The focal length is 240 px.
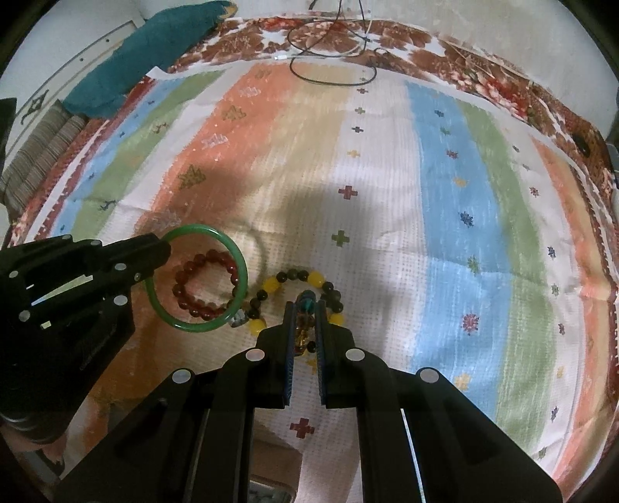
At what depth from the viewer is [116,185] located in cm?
26.4

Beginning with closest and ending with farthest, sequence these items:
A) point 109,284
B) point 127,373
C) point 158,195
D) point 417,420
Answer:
point 417,420 < point 109,284 < point 127,373 < point 158,195

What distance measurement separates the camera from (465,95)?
36.0cm

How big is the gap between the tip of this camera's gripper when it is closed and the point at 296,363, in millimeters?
71

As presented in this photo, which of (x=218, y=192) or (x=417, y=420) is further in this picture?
(x=218, y=192)

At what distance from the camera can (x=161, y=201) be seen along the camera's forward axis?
243 millimetres

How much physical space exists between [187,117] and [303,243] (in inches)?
12.32

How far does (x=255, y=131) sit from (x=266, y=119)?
30 millimetres

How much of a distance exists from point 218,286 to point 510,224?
34.8cm

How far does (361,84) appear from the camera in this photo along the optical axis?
33.8 centimetres

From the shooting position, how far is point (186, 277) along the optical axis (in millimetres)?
207

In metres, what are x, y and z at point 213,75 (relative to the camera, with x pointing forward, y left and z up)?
(0.384, 0.208, 0.391)

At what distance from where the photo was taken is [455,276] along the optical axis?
0.199 meters

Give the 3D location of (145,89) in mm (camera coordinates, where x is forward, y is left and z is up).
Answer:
(393, 423, 425)

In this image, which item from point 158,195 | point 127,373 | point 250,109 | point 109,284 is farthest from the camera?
point 250,109

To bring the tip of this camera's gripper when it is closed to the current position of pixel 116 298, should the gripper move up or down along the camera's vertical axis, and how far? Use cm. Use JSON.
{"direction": "up", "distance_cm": 1.7}

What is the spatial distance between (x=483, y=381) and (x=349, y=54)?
0.644 meters

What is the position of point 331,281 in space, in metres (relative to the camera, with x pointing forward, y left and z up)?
(0.204, -0.020, -0.024)

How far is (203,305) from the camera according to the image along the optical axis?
196 mm

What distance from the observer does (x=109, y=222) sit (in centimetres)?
23.4

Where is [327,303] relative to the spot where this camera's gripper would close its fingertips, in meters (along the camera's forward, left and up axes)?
(0.065, -0.015, -0.005)

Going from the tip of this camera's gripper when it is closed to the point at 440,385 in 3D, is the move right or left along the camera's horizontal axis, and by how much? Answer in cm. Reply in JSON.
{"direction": "right", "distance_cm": 4.2}

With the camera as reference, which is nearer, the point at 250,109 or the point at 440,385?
the point at 440,385

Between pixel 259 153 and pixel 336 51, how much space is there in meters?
0.406

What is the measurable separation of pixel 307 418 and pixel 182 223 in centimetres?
22.4

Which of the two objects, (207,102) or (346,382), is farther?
(207,102)

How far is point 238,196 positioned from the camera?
0.805 ft
